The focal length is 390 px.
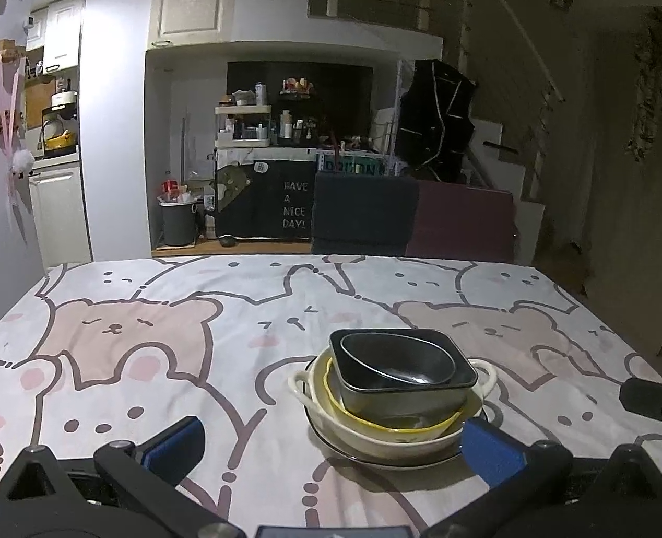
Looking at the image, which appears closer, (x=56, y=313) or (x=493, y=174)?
(x=56, y=313)

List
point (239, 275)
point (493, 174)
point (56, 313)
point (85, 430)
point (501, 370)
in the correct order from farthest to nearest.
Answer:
point (493, 174)
point (239, 275)
point (56, 313)
point (501, 370)
point (85, 430)

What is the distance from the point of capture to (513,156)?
7.471 feet

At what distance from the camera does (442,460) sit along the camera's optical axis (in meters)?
0.318

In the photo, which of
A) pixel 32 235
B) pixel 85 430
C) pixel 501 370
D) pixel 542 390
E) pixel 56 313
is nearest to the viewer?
pixel 85 430

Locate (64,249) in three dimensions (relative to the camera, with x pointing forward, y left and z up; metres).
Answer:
(2.132, 1.727, 0.197)

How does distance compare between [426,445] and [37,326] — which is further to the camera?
[37,326]

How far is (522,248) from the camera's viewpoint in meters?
2.546

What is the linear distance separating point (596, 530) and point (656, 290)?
2.937m

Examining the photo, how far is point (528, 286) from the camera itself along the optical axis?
80.2 cm

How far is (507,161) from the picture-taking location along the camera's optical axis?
7.491ft

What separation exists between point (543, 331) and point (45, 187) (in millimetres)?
2627

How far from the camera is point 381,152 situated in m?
2.309

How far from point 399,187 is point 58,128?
222.0 centimetres

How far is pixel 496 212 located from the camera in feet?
7.340

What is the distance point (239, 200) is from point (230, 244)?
0.273 m

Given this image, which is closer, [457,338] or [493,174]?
[457,338]

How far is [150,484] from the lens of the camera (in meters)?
0.068

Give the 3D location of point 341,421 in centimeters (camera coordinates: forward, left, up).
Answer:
(33.0, -1.0, -13.5)

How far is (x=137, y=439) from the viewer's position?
0.345 m

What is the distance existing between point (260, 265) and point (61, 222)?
204.4cm

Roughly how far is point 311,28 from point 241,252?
1367 mm

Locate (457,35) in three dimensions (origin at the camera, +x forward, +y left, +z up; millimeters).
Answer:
(1967, -736, 1435)
